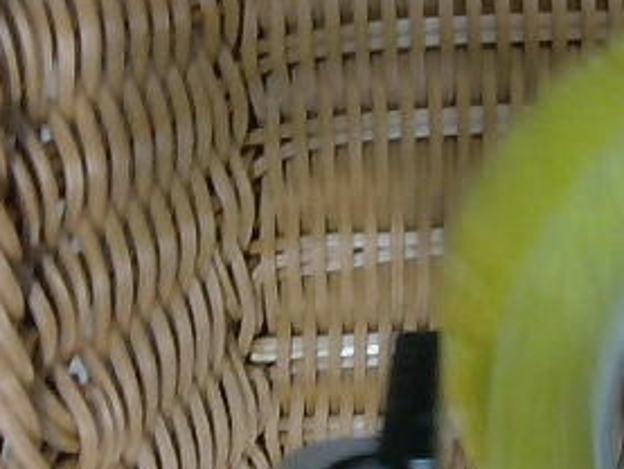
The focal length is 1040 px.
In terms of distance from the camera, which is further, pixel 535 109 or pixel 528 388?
pixel 535 109

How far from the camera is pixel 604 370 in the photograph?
0.141m

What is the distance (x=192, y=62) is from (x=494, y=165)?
62 millimetres

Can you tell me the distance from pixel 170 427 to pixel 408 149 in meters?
0.070

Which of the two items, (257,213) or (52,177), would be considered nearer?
(52,177)

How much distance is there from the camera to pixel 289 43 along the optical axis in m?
0.204

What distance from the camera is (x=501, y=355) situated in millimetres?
144

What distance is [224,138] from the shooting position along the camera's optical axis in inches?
8.17

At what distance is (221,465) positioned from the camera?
8.69 inches

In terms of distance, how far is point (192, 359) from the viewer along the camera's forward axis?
8.29 inches

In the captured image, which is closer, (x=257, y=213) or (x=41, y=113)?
(x=41, y=113)

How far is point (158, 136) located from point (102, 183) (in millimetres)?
17

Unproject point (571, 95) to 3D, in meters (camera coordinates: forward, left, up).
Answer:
(0.163, -0.041, 0.022)

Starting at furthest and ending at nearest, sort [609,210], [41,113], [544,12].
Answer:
[544,12], [41,113], [609,210]

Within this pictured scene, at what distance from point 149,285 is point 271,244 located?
0.028 meters

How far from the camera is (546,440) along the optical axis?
0.473 feet

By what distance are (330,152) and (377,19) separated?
28 mm

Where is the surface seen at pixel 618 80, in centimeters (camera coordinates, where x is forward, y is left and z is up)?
(15.4, -4.7, 2.3)

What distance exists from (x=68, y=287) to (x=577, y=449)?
87 mm

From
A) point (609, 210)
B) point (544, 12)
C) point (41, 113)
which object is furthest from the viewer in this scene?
point (544, 12)

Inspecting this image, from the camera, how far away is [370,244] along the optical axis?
0.213 m

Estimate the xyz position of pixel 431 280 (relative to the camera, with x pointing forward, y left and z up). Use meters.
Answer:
(0.213, -0.024, -0.009)

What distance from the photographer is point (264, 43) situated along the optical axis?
20.4cm
